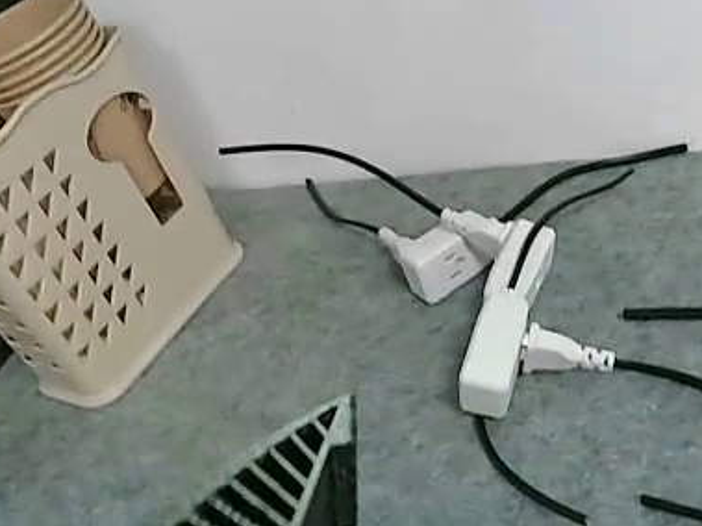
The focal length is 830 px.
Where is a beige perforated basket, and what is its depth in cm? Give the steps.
Location: (43, 237)
Endpoints: (1, 130), (139, 373)
Span in the image = sqrt((139 - 1)^2 + (373 - 130)^2) = 279 px
Real span ≈ 15.0 cm
Distance from the camera = focal length * real span / span in the image = 830 * 15.0 / 279 = 44.6 cm
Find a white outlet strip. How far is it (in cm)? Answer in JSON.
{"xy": [504, 319], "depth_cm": 35.8}
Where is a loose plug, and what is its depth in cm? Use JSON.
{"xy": [432, 262], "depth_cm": 42.5}
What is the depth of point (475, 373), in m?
0.344
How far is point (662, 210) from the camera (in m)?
0.437
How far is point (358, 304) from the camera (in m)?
0.458
